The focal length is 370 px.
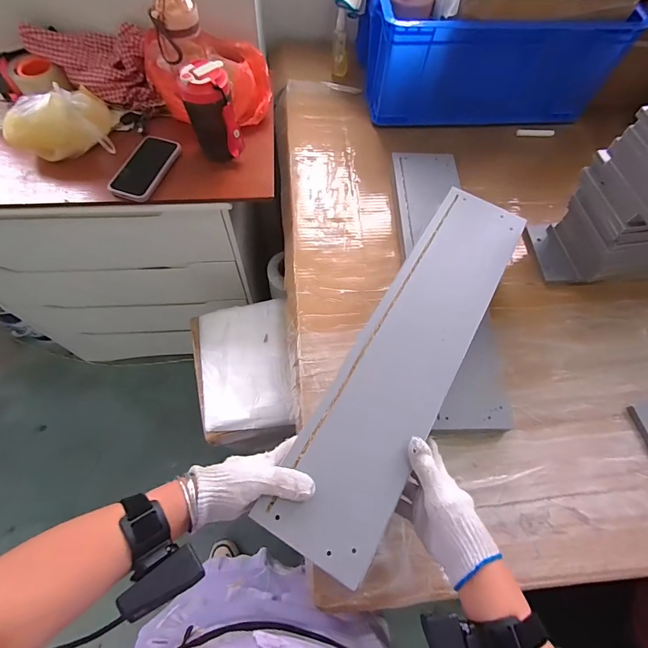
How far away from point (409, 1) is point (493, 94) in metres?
0.26

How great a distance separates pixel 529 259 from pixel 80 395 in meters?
1.54

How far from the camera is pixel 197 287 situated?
1269mm

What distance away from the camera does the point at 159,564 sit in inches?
13.57

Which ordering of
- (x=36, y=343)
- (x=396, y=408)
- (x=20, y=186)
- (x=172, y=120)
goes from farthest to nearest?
(x=36, y=343) → (x=172, y=120) → (x=20, y=186) → (x=396, y=408)

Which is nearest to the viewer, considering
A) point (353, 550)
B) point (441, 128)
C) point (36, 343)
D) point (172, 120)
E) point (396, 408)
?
point (353, 550)

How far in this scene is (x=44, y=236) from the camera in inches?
38.79

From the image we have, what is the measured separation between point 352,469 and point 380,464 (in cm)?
3.3

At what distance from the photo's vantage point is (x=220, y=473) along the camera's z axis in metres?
0.40

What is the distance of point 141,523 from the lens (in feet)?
1.13

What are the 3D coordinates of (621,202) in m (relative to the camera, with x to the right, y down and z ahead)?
(0.460, -0.188, 0.573)

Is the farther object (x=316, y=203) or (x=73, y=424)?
(x=73, y=424)

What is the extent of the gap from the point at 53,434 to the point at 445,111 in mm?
1626

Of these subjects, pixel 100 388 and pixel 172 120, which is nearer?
pixel 172 120

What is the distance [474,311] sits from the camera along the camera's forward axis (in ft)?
1.69

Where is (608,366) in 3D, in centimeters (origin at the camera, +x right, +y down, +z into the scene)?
(49.9, 7.4, 65.1)

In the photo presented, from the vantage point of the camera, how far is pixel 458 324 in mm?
510

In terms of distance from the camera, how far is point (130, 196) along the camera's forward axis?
680mm

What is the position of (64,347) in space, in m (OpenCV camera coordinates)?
(-0.958, 0.086, 1.370)

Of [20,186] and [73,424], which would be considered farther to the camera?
[73,424]

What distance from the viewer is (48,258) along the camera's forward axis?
1039mm

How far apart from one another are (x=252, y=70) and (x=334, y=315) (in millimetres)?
545

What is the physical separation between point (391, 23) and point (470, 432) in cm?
74.8
